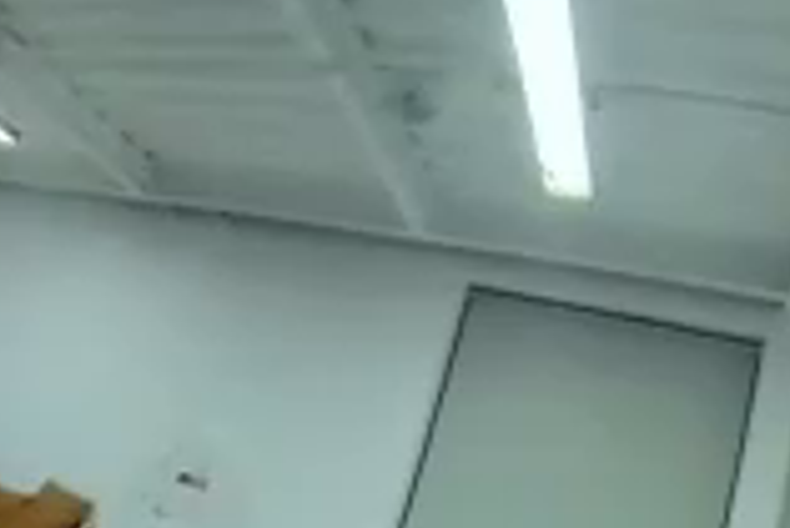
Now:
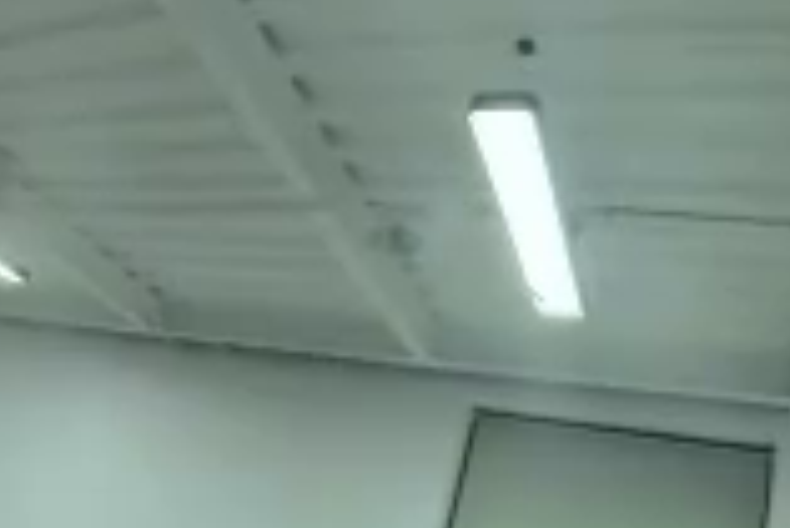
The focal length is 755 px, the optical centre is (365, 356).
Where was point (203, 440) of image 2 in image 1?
[195, 306]
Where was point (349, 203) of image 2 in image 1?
[360, 67]
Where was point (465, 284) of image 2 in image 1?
[473, 157]
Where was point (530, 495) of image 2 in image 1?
[520, 375]
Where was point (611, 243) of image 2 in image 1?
[625, 123]
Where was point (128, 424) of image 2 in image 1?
[118, 290]
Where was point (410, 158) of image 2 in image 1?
[428, 22]
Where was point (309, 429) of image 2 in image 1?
[303, 299]
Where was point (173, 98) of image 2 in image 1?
out of view
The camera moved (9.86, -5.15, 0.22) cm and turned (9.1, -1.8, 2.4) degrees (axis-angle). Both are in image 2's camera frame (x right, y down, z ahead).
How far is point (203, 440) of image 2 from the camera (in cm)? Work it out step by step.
Same point in image 1: (195, 306)
Lens distortion: small
Corrected for the turn = (195, 306) rotated by (-9.1, 1.8, -2.4) degrees = (220, 433)
Shift in x = 220 − 203 = 17 px
Pixels from centre = 220 − 365 = -145 px
Depth = (focal length × move right − pixels from centre × move ahead) / shift = (755 × 9.86 − (-145) × 0.22) / 17 = (7444.3 − (-31.9)) / 17 = 7476.2 / 17 = 439.8 cm
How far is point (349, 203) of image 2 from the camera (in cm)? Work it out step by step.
Same point in image 1: (360, 67)
Lens distortion: too large to triangulate
Depth ≈ 293.7 cm
